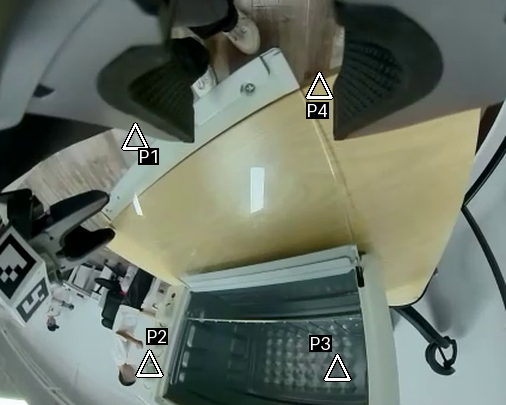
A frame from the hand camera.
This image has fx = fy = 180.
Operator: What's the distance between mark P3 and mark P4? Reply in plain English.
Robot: A straight line from mark P3 to mark P4 would be 480 millimeters long.
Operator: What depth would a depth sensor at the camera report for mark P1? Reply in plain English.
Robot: By my estimate, mark P1 is 996 millimeters from the camera.
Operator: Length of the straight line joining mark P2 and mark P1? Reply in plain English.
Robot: The distance from mark P2 to mark P1 is 1164 millimeters.
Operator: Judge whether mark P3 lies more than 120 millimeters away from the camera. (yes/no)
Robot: Yes.
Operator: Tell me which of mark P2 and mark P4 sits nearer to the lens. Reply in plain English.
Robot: Comparing how far mark P2 and mark P4 are from the camera, the nearer is mark P4.
